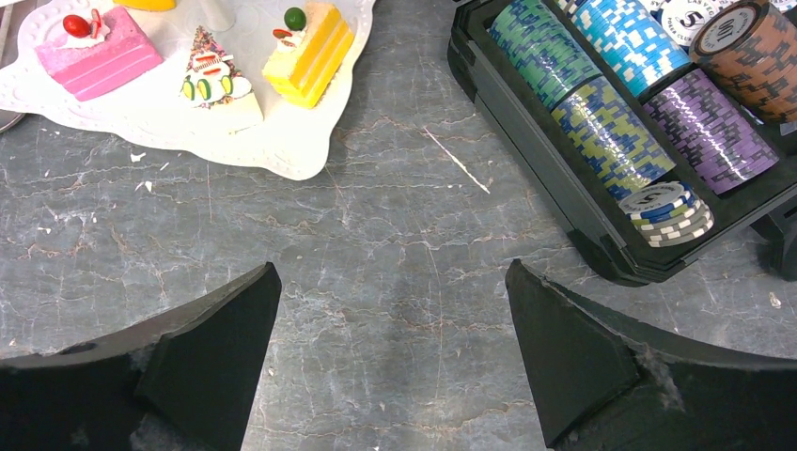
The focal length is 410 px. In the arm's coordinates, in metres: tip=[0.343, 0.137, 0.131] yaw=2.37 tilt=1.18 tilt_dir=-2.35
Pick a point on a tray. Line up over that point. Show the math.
Tray: at (283, 146)
Where the gripper would land: (393, 306)
Offset right in the picture: about -0.076 m
Offset up in the picture: about 0.109 m
Picture right, in the arm's axes = (cos(yaw), sin(yaw)) = (cos(2.37), sin(2.37)) = (-0.717, 0.697)
Picture up, in the arm's axes = (-sin(yaw), cos(yaw)) = (-0.697, -0.717)
Move = offset right * picture right + offset up * picture up = -0.076 * (-0.717, 0.697) + 0.109 * (-0.697, -0.717) = (-0.021, -0.131) m
Goal = tip + move = (0.343, 0.137) + (-0.021, -0.131) = (0.322, 0.006) m
Distance to move = sqrt((-0.021)^2 + (-0.131)^2) = 0.133 m
Lined up before moving (within 0.02 m)? 0.133 >= 0.02, so no
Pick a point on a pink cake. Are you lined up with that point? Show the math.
Pink cake: at (92, 69)
Where the gripper would land: (393, 306)
Offset right in the picture: about -0.210 m
Offset up in the picture: about 0.160 m
Picture right, in the arm's axes = (cos(yaw), sin(yaw)) = (cos(2.37), sin(2.37)) = (-0.717, 0.697)
Picture up, in the arm's axes = (-sin(yaw), cos(yaw)) = (-0.697, -0.717)
Move = offset right * picture right + offset up * picture up = -0.210 * (-0.717, 0.697) + 0.160 * (-0.697, -0.717) = (0.039, -0.261) m
Goal = tip + move = (0.343, 0.137) + (0.039, -0.261) = (0.382, -0.124) m
Distance to move = sqrt(0.039^2 + (-0.261)^2) = 0.264 m
Lined up (within 0.02 m)? 0.264 >= 0.02, so no
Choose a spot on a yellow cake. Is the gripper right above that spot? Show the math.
Yellow cake: at (317, 39)
Where the gripper would land: (393, 306)
Offset right in the picture: about -0.051 m
Offset up in the picture: about 0.171 m
Picture right, in the arm's axes = (cos(yaw), sin(yaw)) = (cos(2.37), sin(2.37)) = (-0.717, 0.697)
Picture up, in the arm's axes = (-sin(yaw), cos(yaw)) = (-0.697, -0.717)
Move = offset right * picture right + offset up * picture up = -0.051 * (-0.717, 0.697) + 0.171 * (-0.697, -0.717) = (-0.083, -0.158) m
Goal = tip + move = (0.343, 0.137) + (-0.083, -0.158) = (0.260, -0.021) m
Distance to move = sqrt((-0.083)^2 + (-0.158)^2) = 0.178 m
Lined up (within 0.02 m)? 0.178 >= 0.02, so no
